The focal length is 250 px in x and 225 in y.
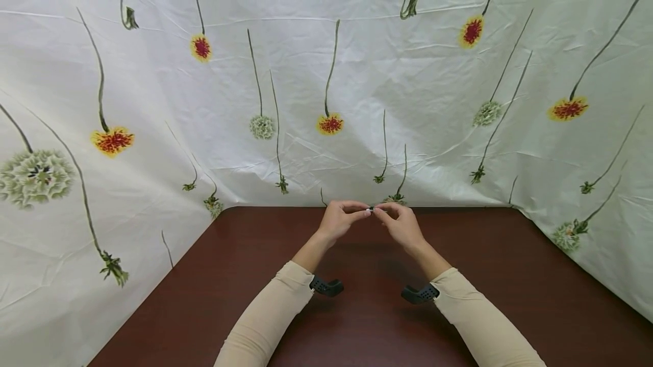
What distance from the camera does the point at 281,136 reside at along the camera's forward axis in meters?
0.696

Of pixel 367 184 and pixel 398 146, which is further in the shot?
pixel 367 184

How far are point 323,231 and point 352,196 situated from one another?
11.94 inches

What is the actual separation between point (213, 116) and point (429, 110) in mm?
584

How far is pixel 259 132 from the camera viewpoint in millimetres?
702

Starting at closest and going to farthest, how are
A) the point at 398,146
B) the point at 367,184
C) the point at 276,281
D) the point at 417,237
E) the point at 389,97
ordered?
the point at 276,281
the point at 417,237
the point at 389,97
the point at 398,146
the point at 367,184

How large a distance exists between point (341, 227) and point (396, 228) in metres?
0.114

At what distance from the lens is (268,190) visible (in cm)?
81.0

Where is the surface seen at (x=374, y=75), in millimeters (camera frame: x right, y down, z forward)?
(85, -286, 586)

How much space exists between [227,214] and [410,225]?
0.646m

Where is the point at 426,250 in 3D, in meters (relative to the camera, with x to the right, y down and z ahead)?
(0.168, 0.143, 0.475)

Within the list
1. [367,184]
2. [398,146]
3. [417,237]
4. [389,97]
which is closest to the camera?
[417,237]

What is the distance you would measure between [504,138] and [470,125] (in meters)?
0.119

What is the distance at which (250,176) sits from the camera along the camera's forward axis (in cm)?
77.8

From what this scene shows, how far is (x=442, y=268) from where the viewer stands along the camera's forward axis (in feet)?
1.491

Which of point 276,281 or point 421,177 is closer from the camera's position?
point 276,281

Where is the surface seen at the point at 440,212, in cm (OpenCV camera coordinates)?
(37.0, 11.8, 90.5)

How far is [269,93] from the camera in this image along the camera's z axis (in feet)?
2.057

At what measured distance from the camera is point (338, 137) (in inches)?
25.81

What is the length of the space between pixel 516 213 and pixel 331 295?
0.711 meters

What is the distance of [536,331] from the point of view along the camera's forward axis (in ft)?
1.226

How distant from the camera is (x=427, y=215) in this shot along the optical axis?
35.28 inches

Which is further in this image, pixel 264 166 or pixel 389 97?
pixel 264 166
